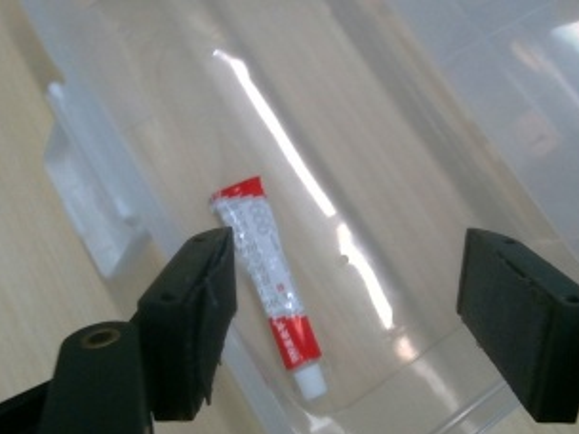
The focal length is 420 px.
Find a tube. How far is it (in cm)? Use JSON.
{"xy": [271, 273], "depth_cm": 23.1}
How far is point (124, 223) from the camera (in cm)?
15.3
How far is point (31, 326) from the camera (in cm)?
22.9
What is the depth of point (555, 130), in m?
0.28
